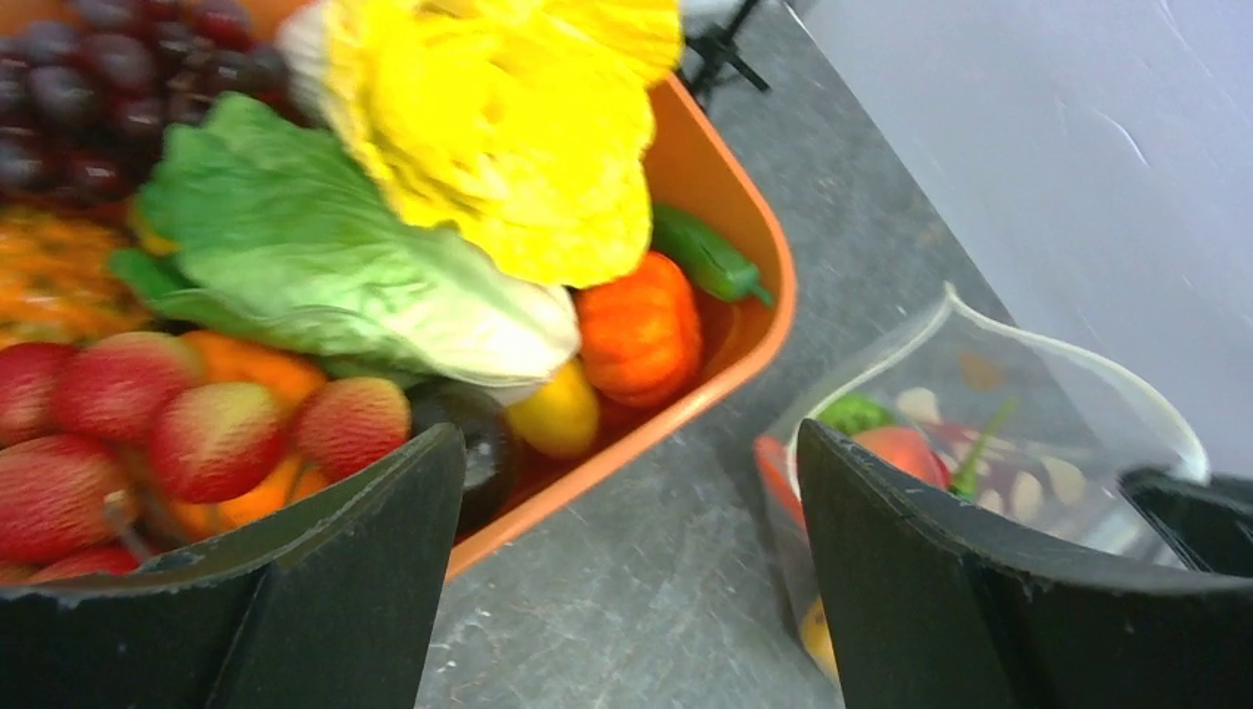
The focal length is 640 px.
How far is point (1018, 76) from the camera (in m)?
0.626
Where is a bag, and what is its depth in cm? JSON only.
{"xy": [975, 429], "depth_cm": 32.0}
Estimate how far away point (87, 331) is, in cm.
24.7
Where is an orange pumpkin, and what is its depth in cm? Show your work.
Location: (640, 328)
Edge pixels: (584, 370), (697, 304)
Apparent size = sqrt((697 - 584)**2 + (370 - 304)**2) = 131 px
True size ~ 7.0 cm
Depth = focal length * true size / apparent size = 640 * 7.0 / 131 = 34.2 cm
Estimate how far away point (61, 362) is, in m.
0.203
